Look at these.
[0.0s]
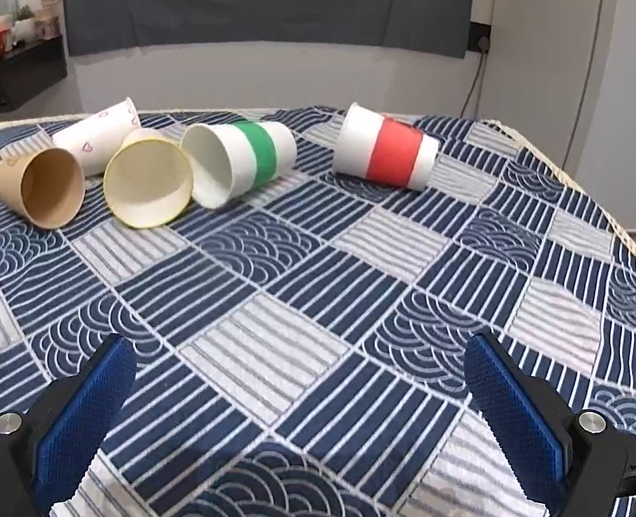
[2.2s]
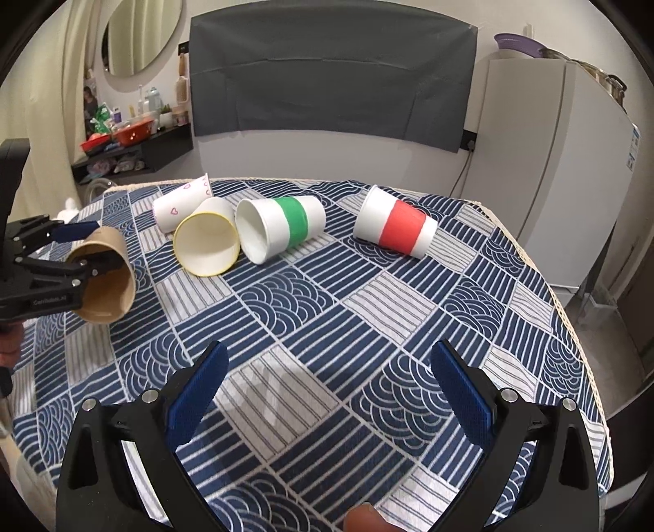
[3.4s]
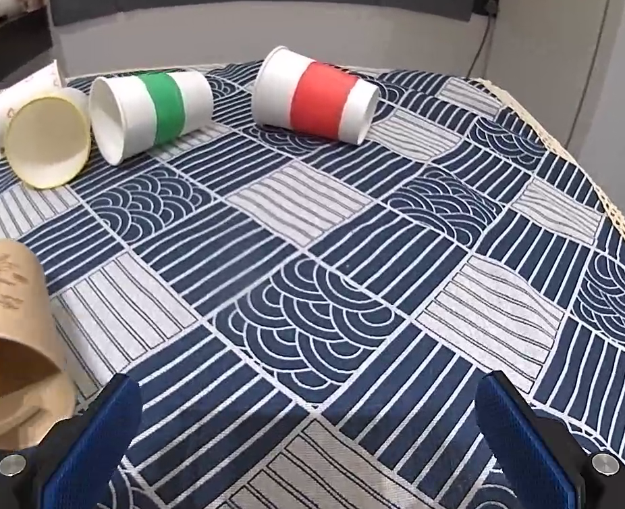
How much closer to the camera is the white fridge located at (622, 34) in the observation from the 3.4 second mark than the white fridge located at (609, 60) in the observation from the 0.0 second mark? 8.6 centimeters
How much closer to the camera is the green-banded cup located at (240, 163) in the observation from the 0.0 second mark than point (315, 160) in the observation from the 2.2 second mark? 66.3 centimeters
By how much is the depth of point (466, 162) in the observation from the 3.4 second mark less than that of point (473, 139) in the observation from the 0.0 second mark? 15.7 centimeters
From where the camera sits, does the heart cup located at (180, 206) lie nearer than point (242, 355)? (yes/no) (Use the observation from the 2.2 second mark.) No
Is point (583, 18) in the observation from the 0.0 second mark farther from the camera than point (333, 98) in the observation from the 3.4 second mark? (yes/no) Yes
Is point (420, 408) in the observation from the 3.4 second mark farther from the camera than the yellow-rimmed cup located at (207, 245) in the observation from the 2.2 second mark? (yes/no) No
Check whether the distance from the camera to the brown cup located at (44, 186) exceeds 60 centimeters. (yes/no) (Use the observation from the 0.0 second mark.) No
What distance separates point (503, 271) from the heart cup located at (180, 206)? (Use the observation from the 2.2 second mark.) 46.1 centimeters
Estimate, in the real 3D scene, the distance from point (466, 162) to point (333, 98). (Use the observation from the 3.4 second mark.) 12.7 centimeters
